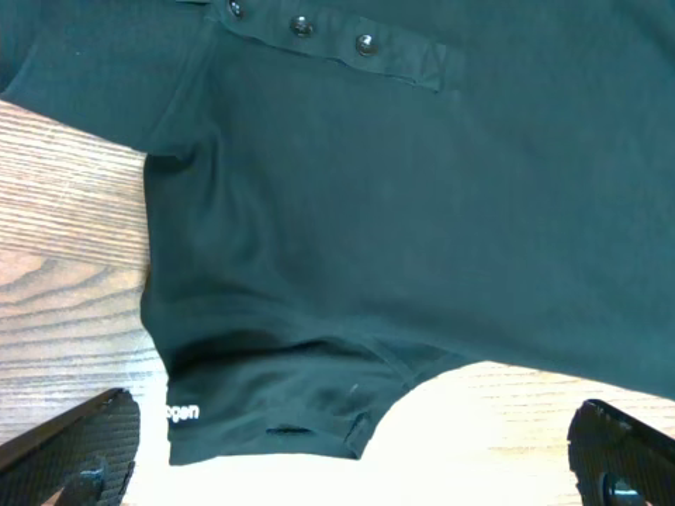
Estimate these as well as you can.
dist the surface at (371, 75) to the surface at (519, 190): 122 mm
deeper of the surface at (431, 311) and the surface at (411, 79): the surface at (431, 311)
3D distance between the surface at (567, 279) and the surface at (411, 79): 178 mm
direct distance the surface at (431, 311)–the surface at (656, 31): 227 mm
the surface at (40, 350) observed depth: 275 mm
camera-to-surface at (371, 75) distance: 261 mm
